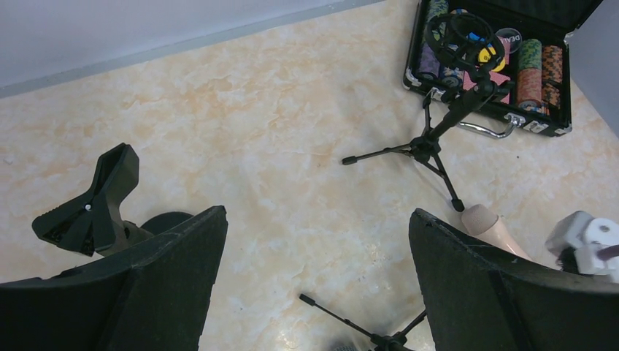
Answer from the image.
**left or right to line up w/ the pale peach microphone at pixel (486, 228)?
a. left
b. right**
b

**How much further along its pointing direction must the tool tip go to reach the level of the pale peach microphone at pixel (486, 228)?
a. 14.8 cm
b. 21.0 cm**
a

